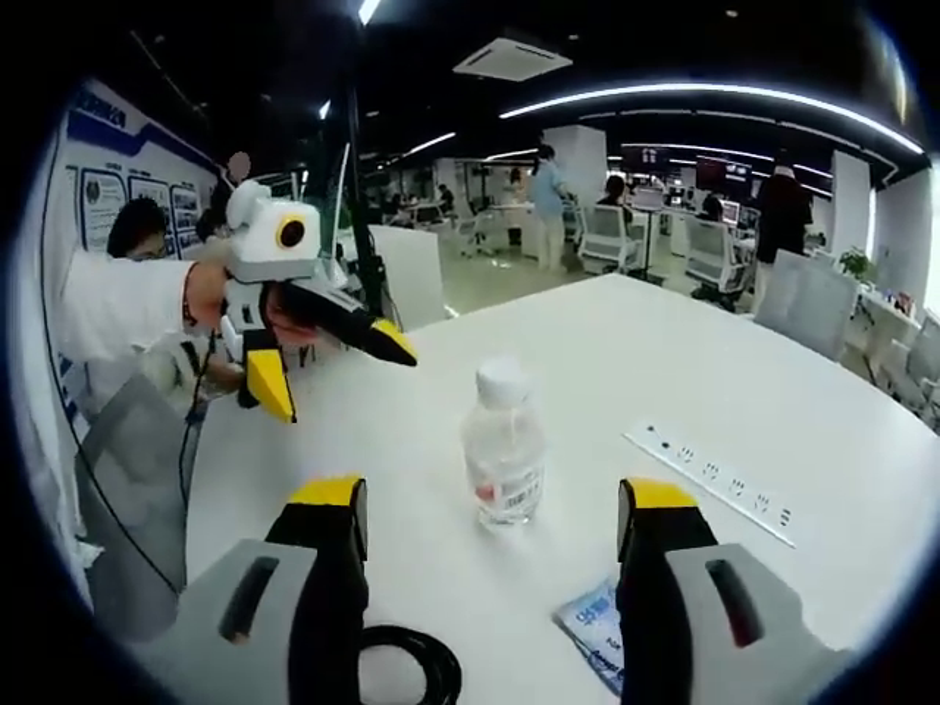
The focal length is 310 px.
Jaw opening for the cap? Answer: 3.0cm
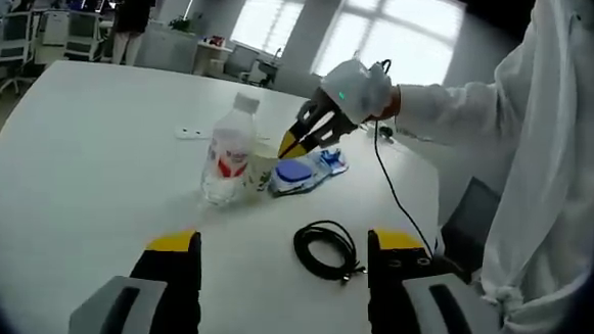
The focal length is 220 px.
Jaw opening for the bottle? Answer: 5.4cm
